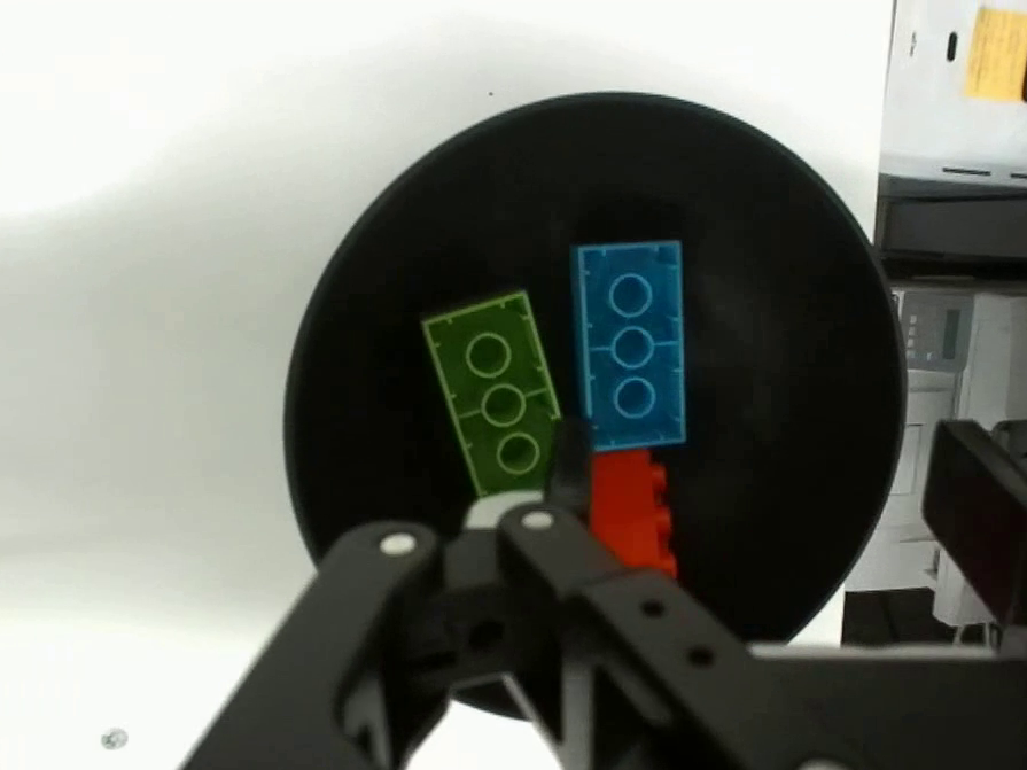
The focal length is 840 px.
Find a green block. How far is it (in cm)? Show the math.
Pixel: (491, 397)
Endpoints: (449, 413), (552, 383)
Span in pixels = √((552 - 449)² + (413 - 383)²) = 107 px
Actual span ≈ 3.2 cm
Depth = focal length · actual span / span in pixels = 840 · 3.2 / 107 = 25.1 cm
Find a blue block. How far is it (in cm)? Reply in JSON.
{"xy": [654, 347], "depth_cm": 25.8}
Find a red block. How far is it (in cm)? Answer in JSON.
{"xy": [627, 504], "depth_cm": 25.5}
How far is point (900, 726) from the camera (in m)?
0.085
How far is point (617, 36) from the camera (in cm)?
26.3
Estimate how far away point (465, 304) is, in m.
0.256
